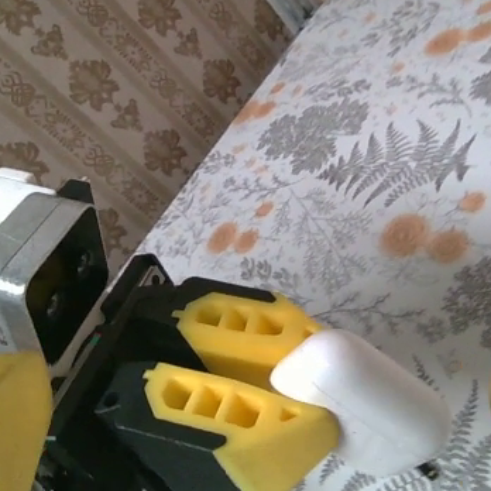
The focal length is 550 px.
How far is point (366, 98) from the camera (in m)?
0.587
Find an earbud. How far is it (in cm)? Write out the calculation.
Location: (392, 418)
Opposite edges: (290, 354), (433, 457)
Size in the image = sqrt((433 - 290)^2 + (457 - 354)^2) = 176 px
Real size: about 5.7 cm
Depth = focal length * real size / size in the image = 550 * 5.7 / 176 = 17.8 cm
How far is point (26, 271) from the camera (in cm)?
15.6
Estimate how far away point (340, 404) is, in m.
0.174
